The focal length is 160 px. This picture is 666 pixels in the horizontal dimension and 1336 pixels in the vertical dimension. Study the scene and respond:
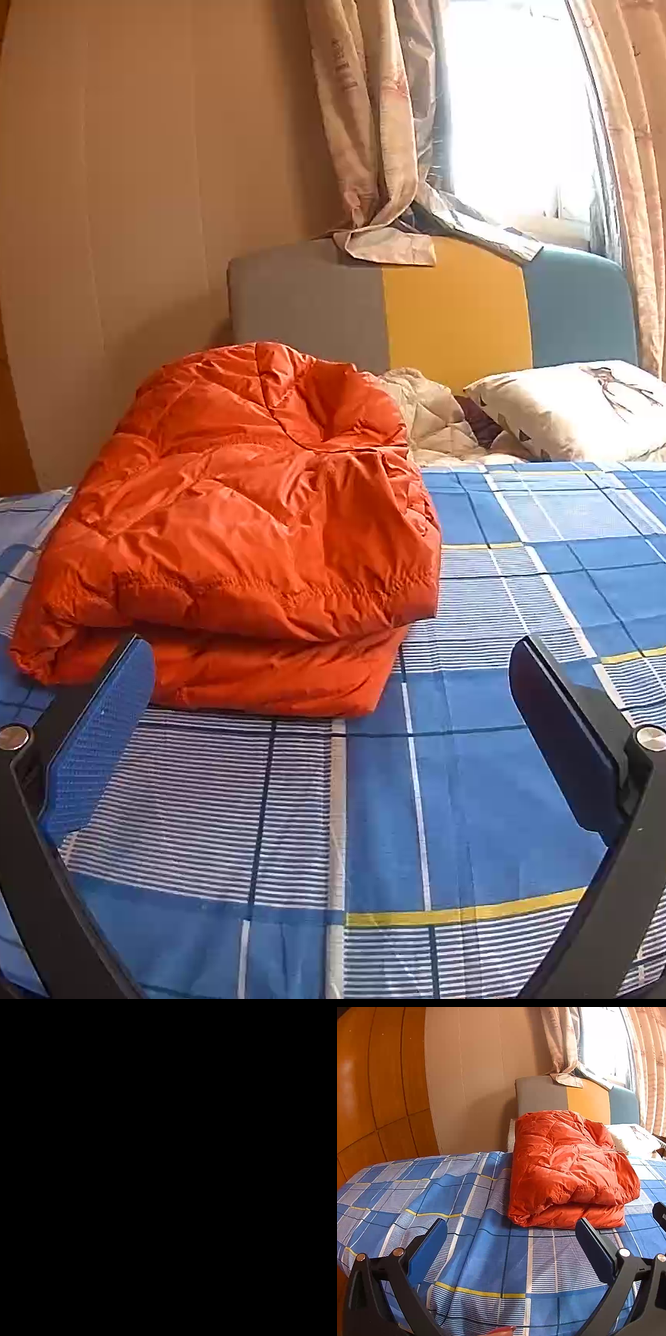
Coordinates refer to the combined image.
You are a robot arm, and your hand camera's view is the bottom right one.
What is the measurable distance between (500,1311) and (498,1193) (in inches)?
9.73

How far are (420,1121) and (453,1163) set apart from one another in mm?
1078

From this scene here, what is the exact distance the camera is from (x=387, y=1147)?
89.9cm

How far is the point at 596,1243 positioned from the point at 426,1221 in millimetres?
321

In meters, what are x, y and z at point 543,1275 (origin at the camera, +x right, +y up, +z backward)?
(0.061, -0.152, -0.188)

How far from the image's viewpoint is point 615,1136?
707 millimetres

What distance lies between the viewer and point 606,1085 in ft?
3.04

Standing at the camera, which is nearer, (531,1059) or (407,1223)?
(407,1223)

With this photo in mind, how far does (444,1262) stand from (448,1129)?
1314 millimetres

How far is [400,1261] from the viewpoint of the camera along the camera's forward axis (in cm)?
5.7

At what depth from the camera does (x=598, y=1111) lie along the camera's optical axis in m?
1.00

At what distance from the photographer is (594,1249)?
71 millimetres

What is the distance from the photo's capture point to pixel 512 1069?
3.503 ft

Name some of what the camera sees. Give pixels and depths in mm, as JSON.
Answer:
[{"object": "orange puffer jacket", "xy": [569, 1169], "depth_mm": 245}, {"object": "blue checked sheet", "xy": [470, 1260], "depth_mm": 217}]

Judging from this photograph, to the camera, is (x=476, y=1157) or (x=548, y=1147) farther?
(x=476, y=1157)

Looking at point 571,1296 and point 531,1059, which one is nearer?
point 571,1296

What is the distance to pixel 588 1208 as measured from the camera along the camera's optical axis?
0.24 metres

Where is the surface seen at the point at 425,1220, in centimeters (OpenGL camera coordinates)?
(-16.9, -10.4, -30.2)
